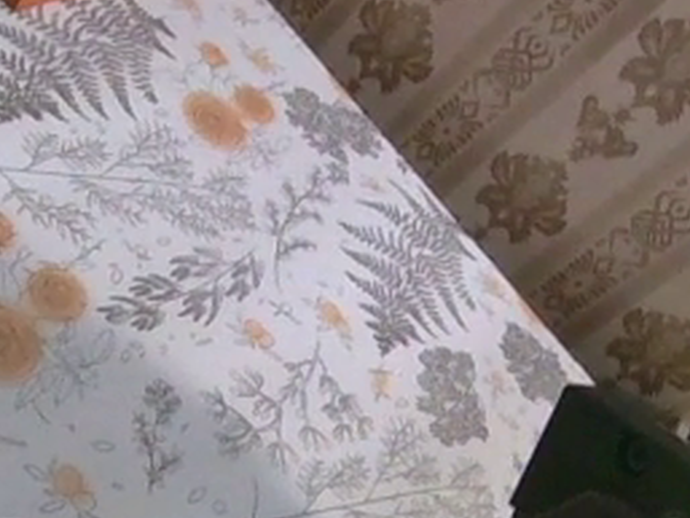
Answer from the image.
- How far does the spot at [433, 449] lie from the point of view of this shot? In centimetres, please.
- 55.0 cm
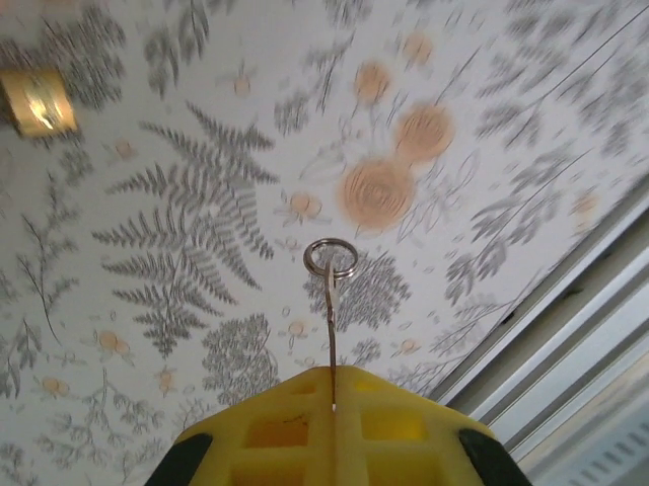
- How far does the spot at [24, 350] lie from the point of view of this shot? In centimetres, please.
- 25.6 cm
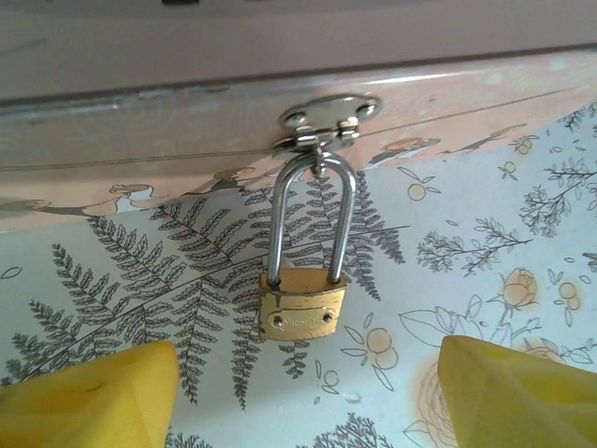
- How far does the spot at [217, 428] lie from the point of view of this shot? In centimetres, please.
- 13.3 cm
